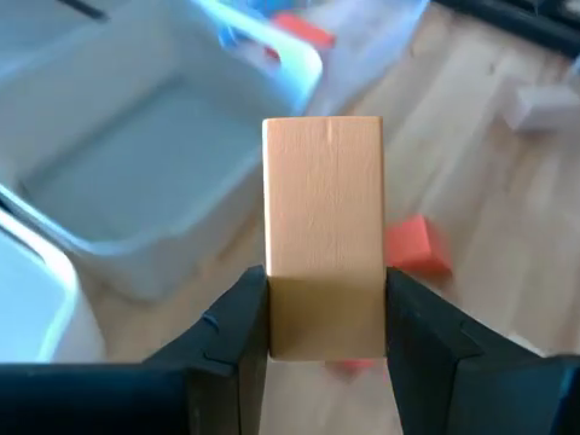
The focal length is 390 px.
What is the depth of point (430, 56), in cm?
42.9
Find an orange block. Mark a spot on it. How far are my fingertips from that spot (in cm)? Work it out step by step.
Where the fingertips would meet: pixel (325, 289), depth ≈ 11.0 cm
Orange block: pixel (416, 251), depth ≈ 25.6 cm
Ahead = object depth - fingertip depth = 25.6 - 11.0 = 14.6 cm
Right of the fingertips ≈ 7.3 cm
Down from the fingertips ≈ 0.1 cm
Straight-line distance = √(ahead² + right² + down²) = √(14.6² + 7.3² + 0.1²) = 16.3 cm
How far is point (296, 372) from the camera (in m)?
0.228
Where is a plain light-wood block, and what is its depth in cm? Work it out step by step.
Position in the image: (323, 161)
Edge pixels: (322, 117), (327, 359)
Size in pixels = √((327 - 322)² + (359 - 117)²) = 242 px
Physical size ≈ 5.9 cm
Distance = focal length × physical size / size in pixels = 390 × 5.9 / 242 = 9.5 cm
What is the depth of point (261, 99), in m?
0.317
